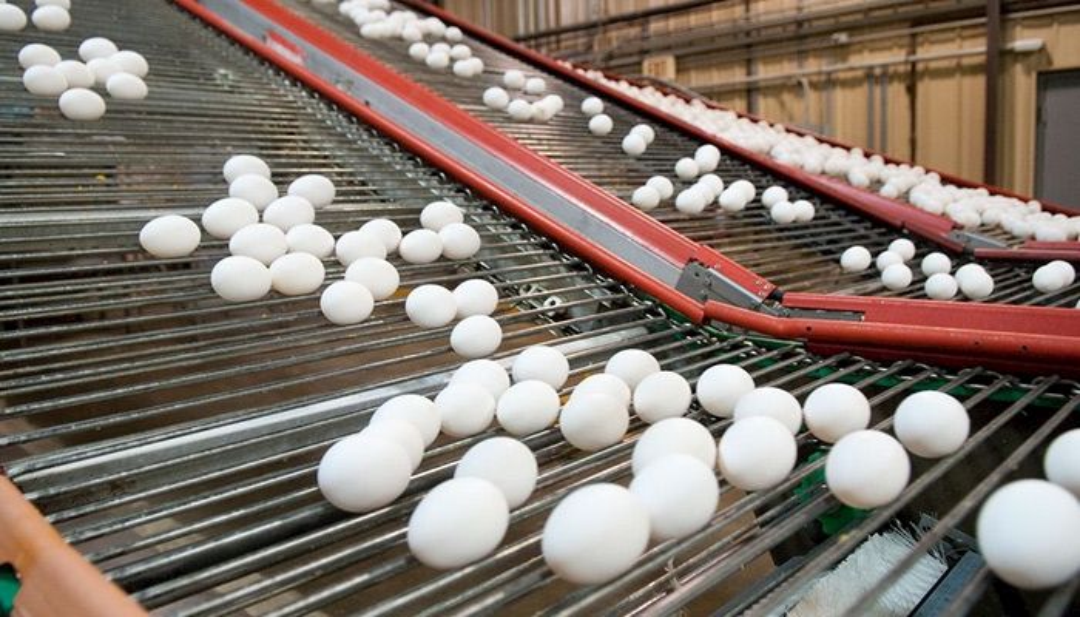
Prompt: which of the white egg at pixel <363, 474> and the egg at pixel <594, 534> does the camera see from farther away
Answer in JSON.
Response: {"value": "white egg"}

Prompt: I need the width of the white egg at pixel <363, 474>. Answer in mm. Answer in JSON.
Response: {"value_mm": 40}

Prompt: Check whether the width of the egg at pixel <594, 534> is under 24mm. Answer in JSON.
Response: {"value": false}

